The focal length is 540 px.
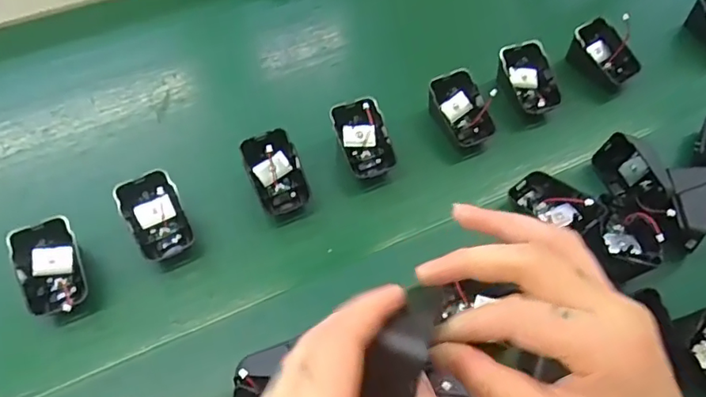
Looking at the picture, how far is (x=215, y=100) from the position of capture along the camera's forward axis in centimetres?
52.0

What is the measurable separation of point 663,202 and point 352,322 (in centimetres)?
34.3

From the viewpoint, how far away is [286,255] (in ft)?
1.460

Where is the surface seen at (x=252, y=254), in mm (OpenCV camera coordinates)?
(-84, 46, 446)

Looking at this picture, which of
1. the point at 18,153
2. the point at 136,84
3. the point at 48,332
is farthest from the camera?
the point at 136,84

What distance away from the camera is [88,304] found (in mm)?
421

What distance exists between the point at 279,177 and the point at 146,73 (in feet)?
0.683

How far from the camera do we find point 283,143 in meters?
0.460

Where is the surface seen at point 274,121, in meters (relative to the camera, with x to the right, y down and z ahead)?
(-0.075, -0.073, 0.509)

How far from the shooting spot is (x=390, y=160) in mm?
472

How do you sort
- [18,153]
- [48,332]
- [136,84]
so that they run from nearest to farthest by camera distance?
1. [48,332]
2. [18,153]
3. [136,84]

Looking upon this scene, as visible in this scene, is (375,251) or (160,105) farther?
(160,105)

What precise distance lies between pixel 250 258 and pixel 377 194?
122 millimetres

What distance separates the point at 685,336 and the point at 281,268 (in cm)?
30.0

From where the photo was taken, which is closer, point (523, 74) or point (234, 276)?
point (234, 276)

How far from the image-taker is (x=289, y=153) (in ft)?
1.512

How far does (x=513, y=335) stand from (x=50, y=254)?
357 millimetres

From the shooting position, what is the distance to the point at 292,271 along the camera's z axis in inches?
17.18

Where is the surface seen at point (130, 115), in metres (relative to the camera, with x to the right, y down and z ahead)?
(-0.213, -0.079, 0.516)

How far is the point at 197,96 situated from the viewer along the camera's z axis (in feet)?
1.719

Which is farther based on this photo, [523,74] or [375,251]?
[523,74]

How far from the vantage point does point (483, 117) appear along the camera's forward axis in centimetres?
49.0

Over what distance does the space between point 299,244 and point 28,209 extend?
0.758 feet
